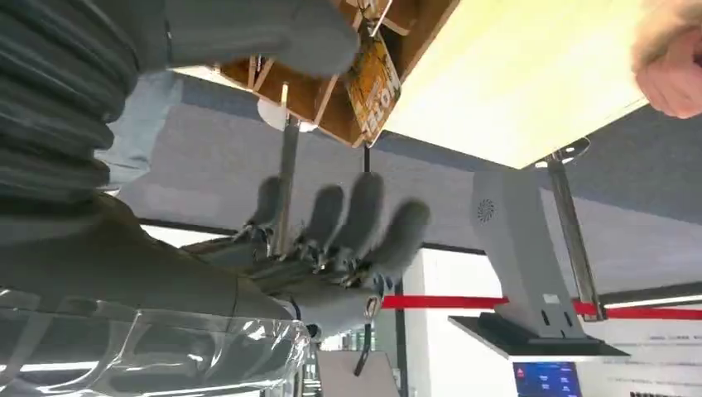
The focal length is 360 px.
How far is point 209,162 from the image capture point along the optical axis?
2.05 m

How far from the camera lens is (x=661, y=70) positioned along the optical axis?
1.085ft

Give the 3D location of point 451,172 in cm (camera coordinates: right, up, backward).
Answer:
(60.4, 17.7, -216.8)

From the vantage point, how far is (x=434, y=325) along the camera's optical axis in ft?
11.03

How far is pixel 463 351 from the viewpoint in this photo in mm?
3357

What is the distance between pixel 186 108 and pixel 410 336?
2973 mm

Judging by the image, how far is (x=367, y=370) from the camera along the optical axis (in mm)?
1438

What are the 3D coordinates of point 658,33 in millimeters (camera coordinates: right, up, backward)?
(279, 153, -322)

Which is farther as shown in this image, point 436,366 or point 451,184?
point 436,366

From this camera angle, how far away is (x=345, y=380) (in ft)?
4.58

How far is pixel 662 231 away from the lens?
3.15 meters

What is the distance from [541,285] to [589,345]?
0.22 meters

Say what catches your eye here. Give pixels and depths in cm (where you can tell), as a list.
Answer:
- yellow card (374, 82): 19.9 cm
- rack (327, 112)

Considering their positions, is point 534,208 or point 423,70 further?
point 534,208

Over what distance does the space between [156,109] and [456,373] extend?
11.020 feet

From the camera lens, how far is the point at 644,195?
247.4 centimetres

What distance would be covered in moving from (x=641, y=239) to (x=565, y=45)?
401.3 centimetres

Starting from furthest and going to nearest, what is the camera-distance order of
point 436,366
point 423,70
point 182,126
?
point 436,366 → point 182,126 → point 423,70
